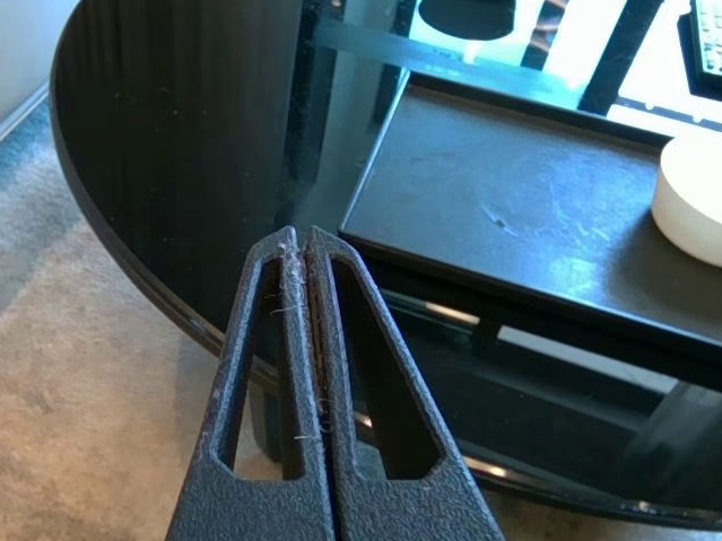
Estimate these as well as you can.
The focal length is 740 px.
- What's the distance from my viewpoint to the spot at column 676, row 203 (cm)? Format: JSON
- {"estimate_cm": 57.4}
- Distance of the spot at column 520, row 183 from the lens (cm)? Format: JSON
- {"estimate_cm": 62.5}
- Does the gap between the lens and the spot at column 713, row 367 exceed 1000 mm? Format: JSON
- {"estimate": false}
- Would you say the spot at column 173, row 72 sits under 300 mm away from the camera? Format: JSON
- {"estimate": false}
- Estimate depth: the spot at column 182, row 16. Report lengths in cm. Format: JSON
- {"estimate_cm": 73.4}
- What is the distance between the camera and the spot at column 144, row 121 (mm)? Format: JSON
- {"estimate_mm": 602}
